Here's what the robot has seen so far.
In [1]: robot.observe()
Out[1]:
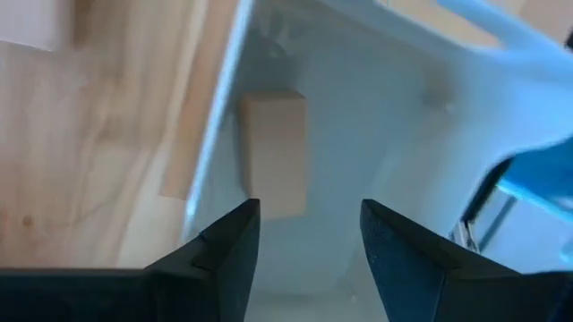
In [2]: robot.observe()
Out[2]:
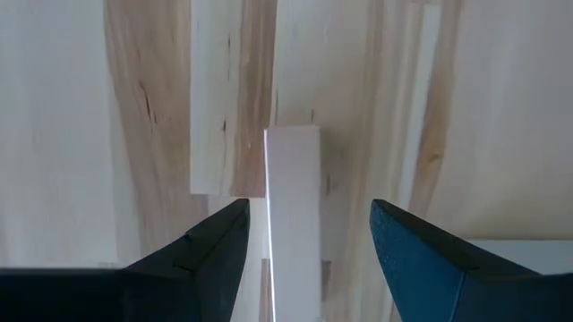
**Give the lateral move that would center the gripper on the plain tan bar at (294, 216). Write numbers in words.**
seven millimetres to the left

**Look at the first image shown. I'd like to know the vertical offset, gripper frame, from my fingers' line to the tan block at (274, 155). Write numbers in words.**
ten millimetres up

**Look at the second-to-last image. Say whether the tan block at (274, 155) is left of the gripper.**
yes

